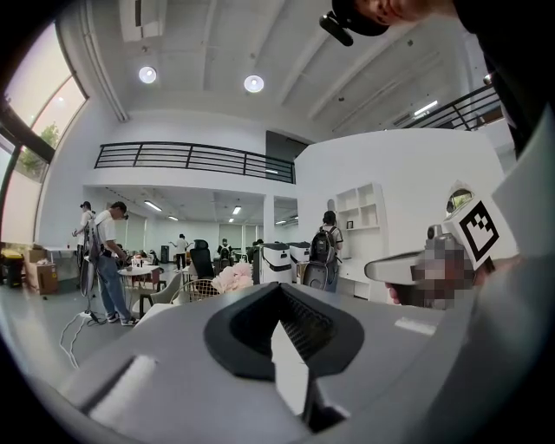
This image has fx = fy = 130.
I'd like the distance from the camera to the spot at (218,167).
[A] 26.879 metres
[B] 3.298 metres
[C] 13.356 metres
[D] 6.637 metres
[B] 3.298 metres
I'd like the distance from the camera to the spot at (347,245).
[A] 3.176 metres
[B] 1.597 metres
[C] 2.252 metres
[C] 2.252 metres
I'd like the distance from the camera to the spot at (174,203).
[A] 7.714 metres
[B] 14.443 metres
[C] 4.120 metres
[C] 4.120 metres
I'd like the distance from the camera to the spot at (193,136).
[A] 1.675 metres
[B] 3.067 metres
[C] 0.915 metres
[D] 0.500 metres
[B] 3.067 metres
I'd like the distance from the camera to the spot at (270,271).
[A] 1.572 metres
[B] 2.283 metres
[B] 2.283 metres
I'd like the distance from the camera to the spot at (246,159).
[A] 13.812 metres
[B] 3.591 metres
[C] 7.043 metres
[B] 3.591 metres
